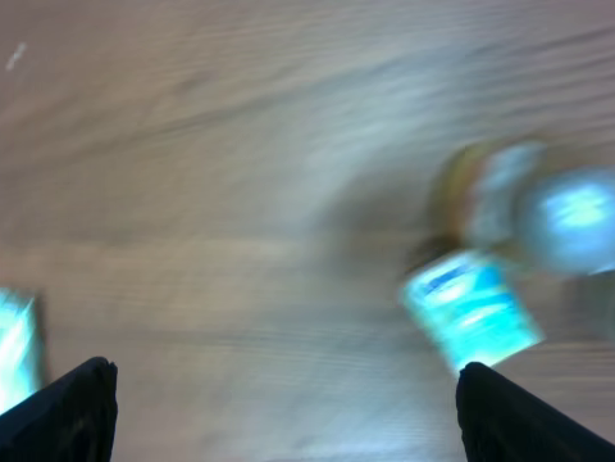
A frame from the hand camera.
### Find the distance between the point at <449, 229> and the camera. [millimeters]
285 mm.

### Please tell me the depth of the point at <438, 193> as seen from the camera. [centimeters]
Around 28.3 cm.

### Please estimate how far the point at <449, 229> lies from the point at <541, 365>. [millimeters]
I'd say 113 mm.

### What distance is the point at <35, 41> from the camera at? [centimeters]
Estimated at 31.8 cm.

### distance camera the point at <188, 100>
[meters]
The camera is 0.304 m from the point at <188, 100>.

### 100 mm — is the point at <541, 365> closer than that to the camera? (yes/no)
no

